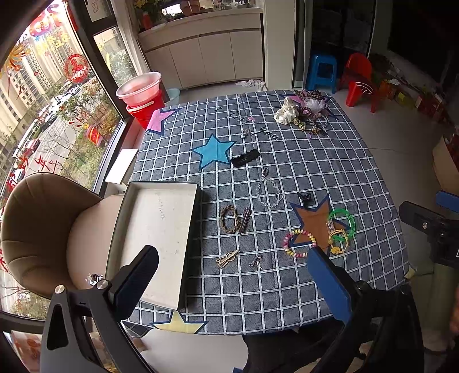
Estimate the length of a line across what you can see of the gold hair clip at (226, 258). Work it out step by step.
Physical size ≈ 5.3 cm
Edge pixels: (217, 264), (239, 252)
Apparent size = sqrt((239 - 217)^2 + (264 - 252)^2) = 25 px
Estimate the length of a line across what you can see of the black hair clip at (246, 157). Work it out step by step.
Physical size ≈ 8.3 cm
Edge pixels: (232, 164), (260, 152)
Apparent size = sqrt((260 - 232)^2 + (164 - 152)^2) = 30 px
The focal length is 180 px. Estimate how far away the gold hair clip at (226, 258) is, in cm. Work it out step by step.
Distance = focal length * physical size / apparent size = 180 * 5.3 / 25 = 38.2 cm
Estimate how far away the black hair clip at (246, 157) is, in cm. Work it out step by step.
Distance = focal length * physical size / apparent size = 180 * 8.3 / 30 = 49.8 cm
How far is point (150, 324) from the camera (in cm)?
29.4
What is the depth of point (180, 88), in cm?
162.8
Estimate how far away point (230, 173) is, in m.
0.45
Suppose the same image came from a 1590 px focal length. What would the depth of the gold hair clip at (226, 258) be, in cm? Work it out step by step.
Distance = focal length * physical size / apparent size = 1590 * 5.3 / 25 = 337.1 cm
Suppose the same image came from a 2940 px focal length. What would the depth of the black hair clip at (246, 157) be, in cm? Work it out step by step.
Distance = focal length * physical size / apparent size = 2940 * 8.3 / 30 = 813.4 cm
